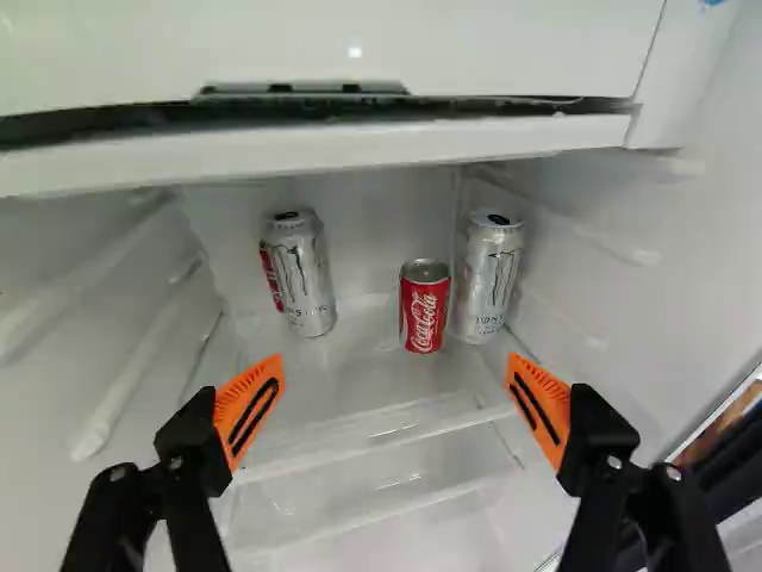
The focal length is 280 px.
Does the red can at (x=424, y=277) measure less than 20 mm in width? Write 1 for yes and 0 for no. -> 0
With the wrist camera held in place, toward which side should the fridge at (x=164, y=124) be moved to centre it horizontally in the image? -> Right
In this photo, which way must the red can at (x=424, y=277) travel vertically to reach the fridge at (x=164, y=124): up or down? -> Up
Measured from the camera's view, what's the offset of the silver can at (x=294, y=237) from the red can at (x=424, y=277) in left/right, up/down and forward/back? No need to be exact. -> 135 mm to the left, 40 mm up, 7 mm back
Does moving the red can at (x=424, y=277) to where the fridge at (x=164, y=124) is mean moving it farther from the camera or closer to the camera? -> Closer
